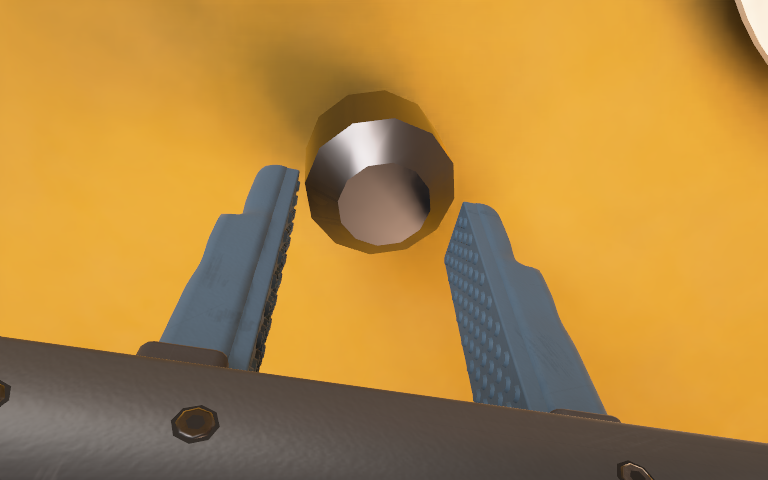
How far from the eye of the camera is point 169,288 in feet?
0.737

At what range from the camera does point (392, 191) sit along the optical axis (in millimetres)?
148

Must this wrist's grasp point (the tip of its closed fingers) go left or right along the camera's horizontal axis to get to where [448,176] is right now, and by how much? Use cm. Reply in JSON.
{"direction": "right", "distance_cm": 2.1}

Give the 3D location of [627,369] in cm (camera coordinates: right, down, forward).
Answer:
(11.4, 6.1, 25.5)

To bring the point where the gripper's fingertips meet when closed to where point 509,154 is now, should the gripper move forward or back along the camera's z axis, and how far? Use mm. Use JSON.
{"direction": "forward", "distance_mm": 45}

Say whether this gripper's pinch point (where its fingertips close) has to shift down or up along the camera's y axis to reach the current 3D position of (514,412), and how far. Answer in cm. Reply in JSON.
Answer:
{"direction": "down", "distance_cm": 2.8}

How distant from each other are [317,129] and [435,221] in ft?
0.147

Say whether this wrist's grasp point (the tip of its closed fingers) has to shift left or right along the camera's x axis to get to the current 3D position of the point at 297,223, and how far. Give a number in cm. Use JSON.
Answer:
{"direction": "left", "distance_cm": 3.1}

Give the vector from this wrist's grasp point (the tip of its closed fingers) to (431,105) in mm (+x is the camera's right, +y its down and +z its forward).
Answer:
(19, -39, 34)

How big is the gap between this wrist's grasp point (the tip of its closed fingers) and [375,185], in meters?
0.010

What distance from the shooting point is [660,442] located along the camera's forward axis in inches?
2.74

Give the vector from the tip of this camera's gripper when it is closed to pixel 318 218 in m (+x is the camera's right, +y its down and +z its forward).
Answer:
(-0.017, 0.000, 0.005)

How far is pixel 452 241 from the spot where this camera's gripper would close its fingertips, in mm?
23

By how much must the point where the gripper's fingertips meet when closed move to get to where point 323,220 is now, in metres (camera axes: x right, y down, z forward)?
(-0.015, 0.001, 0.004)

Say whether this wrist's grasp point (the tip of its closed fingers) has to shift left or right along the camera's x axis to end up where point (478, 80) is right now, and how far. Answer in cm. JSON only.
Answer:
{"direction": "right", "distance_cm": 3.4}

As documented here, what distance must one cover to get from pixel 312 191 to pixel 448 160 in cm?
3.9

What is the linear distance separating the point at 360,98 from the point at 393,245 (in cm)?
4.5

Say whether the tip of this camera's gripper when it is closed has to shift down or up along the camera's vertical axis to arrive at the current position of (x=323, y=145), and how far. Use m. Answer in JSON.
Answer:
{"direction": "up", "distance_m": 0.019}

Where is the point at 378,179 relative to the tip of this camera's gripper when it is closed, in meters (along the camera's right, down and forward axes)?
(0.001, -0.009, -0.007)

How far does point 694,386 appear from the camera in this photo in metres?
0.263
